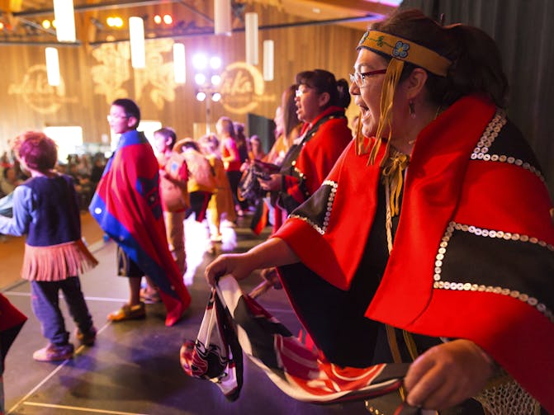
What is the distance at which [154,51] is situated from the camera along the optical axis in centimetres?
1127

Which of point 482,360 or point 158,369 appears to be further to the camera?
point 158,369

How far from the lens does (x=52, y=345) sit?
2.42m

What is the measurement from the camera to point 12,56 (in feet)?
36.4

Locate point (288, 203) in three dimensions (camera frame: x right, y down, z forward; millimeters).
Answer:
(65, -24, 2466)

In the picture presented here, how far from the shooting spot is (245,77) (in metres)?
11.1

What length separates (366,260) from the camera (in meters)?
1.07

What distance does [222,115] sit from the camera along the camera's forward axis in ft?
37.7

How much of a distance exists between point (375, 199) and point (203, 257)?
3784 millimetres

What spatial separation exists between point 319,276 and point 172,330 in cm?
198

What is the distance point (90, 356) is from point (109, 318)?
509mm

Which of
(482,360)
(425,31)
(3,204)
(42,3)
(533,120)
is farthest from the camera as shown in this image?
(42,3)

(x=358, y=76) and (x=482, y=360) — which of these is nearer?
(x=482, y=360)

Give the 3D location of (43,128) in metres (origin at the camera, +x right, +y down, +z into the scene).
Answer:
(-6.46, -2.19, 11.79)

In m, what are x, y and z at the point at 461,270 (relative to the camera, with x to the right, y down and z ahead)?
(0.34, 0.11, 0.80)

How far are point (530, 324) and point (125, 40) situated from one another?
36.4 feet

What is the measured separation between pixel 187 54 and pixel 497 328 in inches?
464

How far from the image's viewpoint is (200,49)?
11.3 m

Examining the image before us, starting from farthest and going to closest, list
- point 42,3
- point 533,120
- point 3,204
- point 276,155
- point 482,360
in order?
1. point 42,3
2. point 276,155
3. point 3,204
4. point 533,120
5. point 482,360

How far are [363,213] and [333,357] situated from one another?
43 cm

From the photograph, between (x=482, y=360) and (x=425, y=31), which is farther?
(x=425, y=31)

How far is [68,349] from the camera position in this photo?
2.44 meters

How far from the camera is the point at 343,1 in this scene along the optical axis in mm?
7021
